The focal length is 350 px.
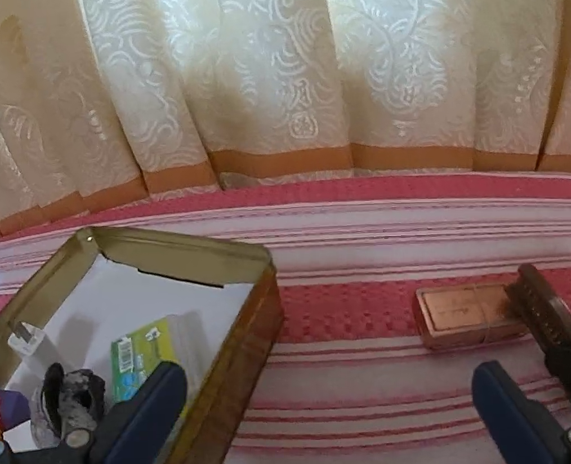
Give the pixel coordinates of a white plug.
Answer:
(31,338)

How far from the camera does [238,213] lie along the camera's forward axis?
1.145 feet

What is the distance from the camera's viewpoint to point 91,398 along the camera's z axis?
0.16m

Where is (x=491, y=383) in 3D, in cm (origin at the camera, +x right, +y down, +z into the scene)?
(6.0, 4.4, 8.1)

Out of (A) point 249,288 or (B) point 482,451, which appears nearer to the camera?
(B) point 482,451

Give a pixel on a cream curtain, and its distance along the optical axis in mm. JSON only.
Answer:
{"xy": [310, 22], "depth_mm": 276}

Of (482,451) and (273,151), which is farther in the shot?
(273,151)

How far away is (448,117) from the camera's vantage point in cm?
33.8

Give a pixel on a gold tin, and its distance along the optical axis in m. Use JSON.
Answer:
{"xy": [248, 338], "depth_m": 0.175}

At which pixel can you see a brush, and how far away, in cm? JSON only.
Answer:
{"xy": [544, 312], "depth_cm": 15.7}

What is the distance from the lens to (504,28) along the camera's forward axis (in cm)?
27.3

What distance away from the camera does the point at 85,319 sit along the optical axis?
23.9 cm

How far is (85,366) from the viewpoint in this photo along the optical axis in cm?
20.2

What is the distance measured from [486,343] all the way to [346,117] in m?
0.27

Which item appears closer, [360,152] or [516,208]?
[516,208]

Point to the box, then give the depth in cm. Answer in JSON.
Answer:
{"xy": [468, 318], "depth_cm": 18.5}

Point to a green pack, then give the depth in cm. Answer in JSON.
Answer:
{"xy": [152, 349], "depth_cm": 17.7}

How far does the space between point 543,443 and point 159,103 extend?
0.38 m

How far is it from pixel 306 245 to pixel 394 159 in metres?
0.17

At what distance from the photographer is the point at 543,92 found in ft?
0.99

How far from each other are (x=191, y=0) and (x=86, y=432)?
14.87 inches

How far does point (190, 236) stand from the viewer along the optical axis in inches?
9.24

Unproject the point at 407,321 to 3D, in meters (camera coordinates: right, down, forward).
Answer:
(0.080, 0.059, 0.211)
